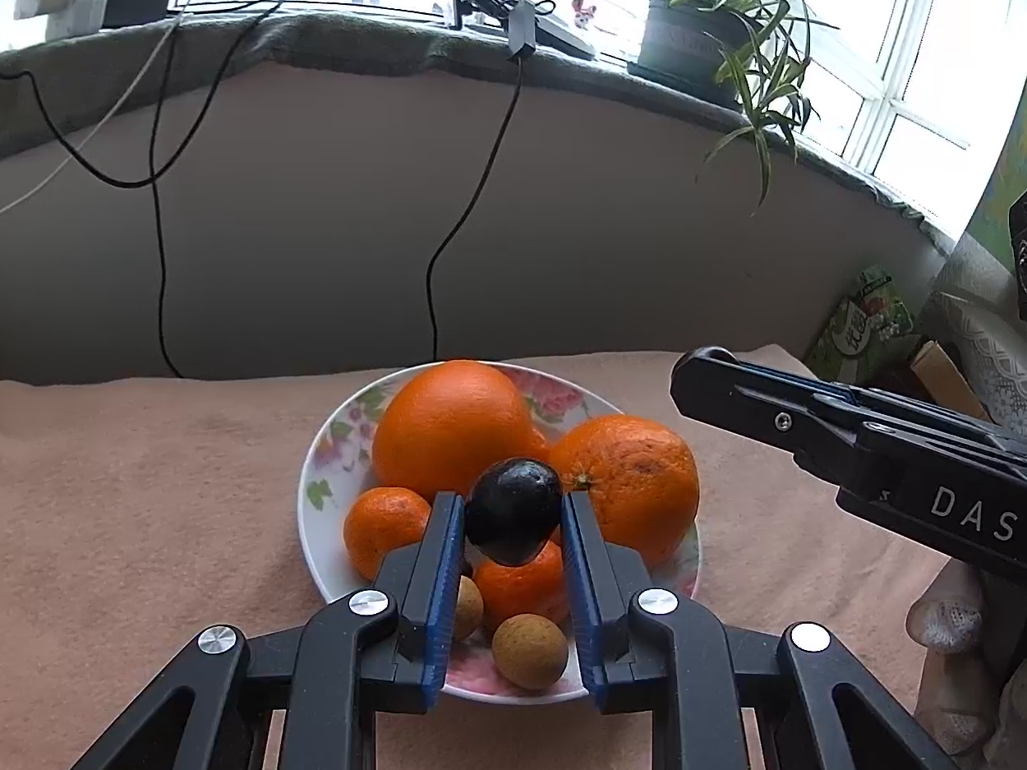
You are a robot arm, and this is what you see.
The camera is separated from the floral plate by twenty centimetres.
The span of the dark plum from edge to edge is two centimetres.
Along the camera's viewing axis, the dark plum is eleven centimetres out.
